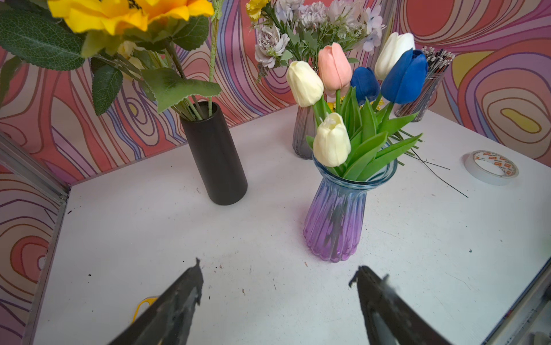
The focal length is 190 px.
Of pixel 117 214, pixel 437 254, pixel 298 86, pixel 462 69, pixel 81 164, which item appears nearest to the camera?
pixel 298 86

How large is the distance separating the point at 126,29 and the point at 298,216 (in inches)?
15.44

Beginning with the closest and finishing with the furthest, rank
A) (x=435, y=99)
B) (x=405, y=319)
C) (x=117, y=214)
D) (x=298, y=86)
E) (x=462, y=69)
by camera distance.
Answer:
(x=405, y=319)
(x=298, y=86)
(x=117, y=214)
(x=462, y=69)
(x=435, y=99)

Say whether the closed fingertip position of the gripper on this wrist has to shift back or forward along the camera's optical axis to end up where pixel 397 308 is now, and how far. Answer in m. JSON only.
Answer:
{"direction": "back", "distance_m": 0.028}

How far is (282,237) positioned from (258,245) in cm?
5.2

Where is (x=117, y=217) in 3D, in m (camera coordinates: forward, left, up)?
(0.458, 0.380, -0.106)

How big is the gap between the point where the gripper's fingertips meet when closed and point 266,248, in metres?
0.31

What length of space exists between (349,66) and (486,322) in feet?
1.35

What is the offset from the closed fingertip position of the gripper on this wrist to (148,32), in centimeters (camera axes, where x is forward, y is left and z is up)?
(1.5, 7.4, 12.4)

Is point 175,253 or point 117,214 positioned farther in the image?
point 117,214

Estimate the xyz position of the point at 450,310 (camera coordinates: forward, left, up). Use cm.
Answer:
(30.6, -27.7, -21.0)

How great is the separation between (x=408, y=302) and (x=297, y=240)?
0.20 meters

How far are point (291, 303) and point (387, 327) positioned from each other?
29.8 cm

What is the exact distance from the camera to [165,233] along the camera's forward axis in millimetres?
423

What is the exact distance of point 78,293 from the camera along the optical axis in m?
0.35

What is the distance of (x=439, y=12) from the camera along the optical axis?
60.7 centimetres

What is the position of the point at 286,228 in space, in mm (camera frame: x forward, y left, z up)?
(413, -21, -118)

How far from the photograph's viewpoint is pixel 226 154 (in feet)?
1.24

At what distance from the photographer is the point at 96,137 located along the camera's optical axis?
52.9cm

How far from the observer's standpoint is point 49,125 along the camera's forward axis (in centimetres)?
46.9

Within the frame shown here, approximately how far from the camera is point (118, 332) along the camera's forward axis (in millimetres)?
311

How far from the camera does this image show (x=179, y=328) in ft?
0.27

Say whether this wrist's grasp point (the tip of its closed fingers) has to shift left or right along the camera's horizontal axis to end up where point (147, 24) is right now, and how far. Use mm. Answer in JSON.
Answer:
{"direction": "left", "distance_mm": 63}

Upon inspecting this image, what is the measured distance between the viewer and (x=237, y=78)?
63.4 centimetres

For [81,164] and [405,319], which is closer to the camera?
[405,319]

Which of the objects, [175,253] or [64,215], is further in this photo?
[64,215]

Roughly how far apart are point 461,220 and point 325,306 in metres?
0.34
